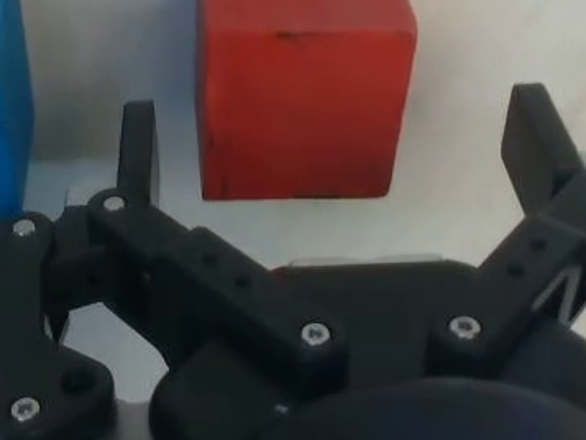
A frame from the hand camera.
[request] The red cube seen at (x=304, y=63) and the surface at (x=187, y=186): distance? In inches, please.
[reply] 3.6 inches.
